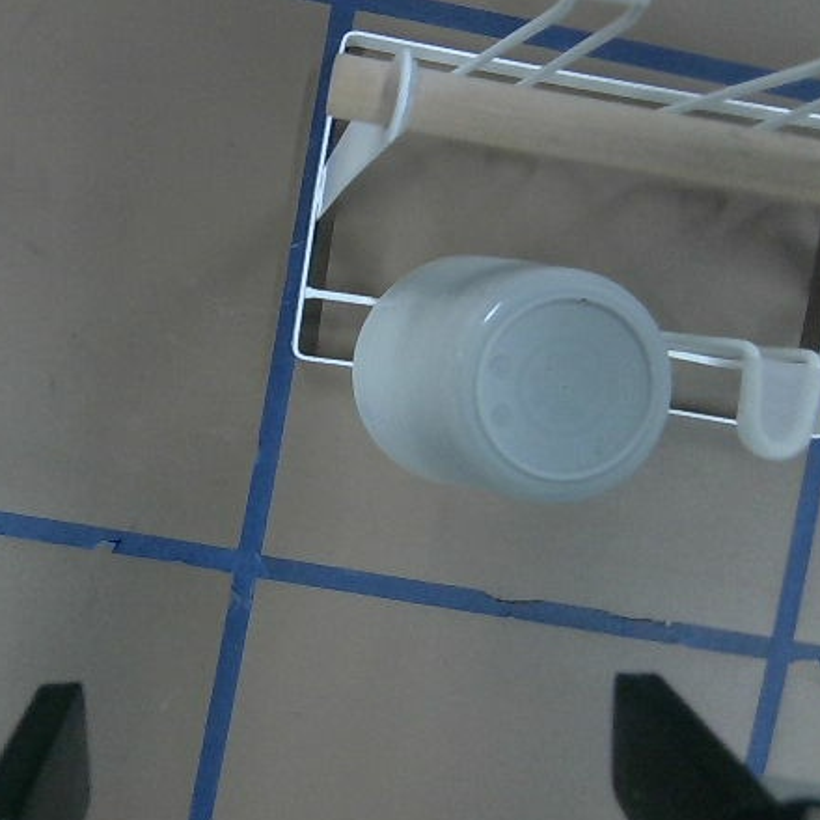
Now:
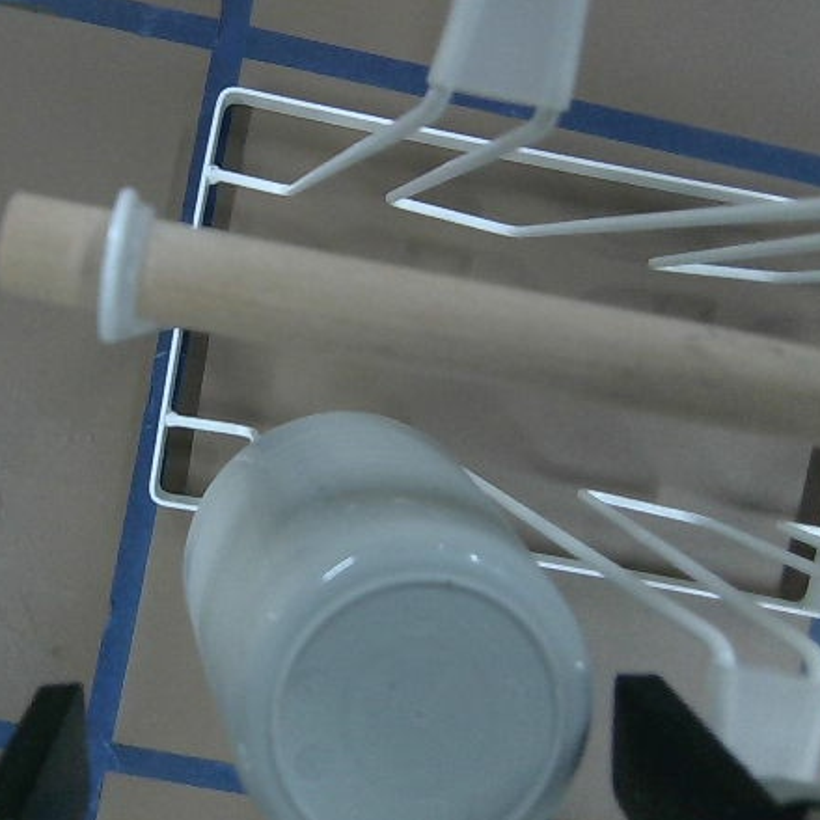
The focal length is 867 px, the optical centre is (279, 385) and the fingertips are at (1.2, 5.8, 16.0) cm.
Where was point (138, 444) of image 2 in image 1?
[279, 317]
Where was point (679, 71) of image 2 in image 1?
[691, 12]
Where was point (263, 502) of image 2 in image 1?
[438, 289]
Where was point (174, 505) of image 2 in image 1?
[311, 359]
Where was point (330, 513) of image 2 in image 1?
[497, 273]
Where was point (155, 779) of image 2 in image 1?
[294, 584]
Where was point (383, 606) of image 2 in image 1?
[543, 316]
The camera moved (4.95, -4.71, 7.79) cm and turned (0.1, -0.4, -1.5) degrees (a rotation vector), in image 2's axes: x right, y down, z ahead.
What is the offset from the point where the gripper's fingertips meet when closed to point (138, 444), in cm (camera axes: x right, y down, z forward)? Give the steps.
Match in image 1: (279, 317)
Lens distortion: small
Without the rotation = (279, 317) rotated by (-0.1, 0.4, 1.5) degrees = (287, 319)
Parallax in x = 287 − 138 = 149 px
Pixels from centre = 287 − 279 = 8 px
Depth = (focal length × move right − pixels from centre × move ahead) / parallax = (867 × 4.95 − 8 × 7.79) / 149 = (4291.65 − 62.32) / 149 = 4229.33 / 149 = 28.4 cm
Right of the camera = (x − centre x) × depth / focal length = (138 − 279) × 28.4 / 867 = -4.6 cm
Down from the camera = (y − centre y) × depth / focal length = (444 − 385) × 28.4 / 867 = 1.9 cm
Offset = (right, down, depth) − fingertips = (-4.6, 1.9, 28.4) − (1.2, 5.8, 16.0) = (-5.8, -3.9, 12.4) cm
If I closed now, would that point be between the fingertips? no
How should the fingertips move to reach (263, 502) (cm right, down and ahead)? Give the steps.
Match in image 1: (438, 289)
Lens distortion: small
Without the rotation = (438, 289) rotated by (-0.1, 0.4, 1.5) degrees = (447, 295)
Parallax in y = 295 − 502 = -207 px
Pixels from centre = 295 − 385 = -90 px
Depth = (focal length × move down − pixels from centre × move ahead) / parallax = (867 × (-4.71) − (-90) × 7.79) / (-207) = (-4083.57 − (-701.1)) / (-207) = -3382.47 / (-207) = 16.3 cm
Right of the camera = (x − centre x) × depth / focal length = (263 − 279) × 16.3 / 867 = -0.3 cm
Down from the camera = (y − centre y) × depth / focal length = (502 − 385) × 16.3 / 867 = 2.2 cm
Offset = (right, down, depth) − fingertips = (-0.3, 2.2, 16.3) − (1.2, 5.8, 16.0) = (-1.5, -3.6, 0.3) cm
If I closed now, would that point be between the fingertips? no
